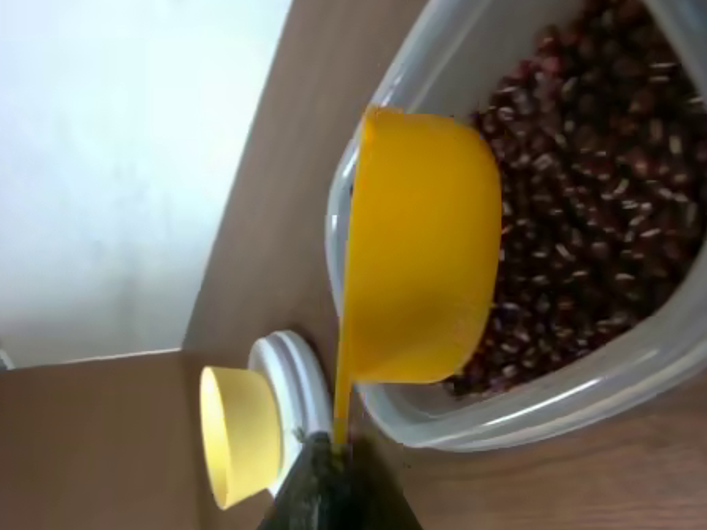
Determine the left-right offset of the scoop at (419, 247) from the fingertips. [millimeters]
right by 15 millimeters
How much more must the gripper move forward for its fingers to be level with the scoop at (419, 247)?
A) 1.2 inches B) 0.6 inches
A) 1.2 inches
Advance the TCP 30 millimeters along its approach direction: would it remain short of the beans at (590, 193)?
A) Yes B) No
A) Yes
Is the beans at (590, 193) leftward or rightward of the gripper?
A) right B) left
A) right
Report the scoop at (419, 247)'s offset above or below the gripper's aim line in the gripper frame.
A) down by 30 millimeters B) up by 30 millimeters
B) up by 30 millimeters
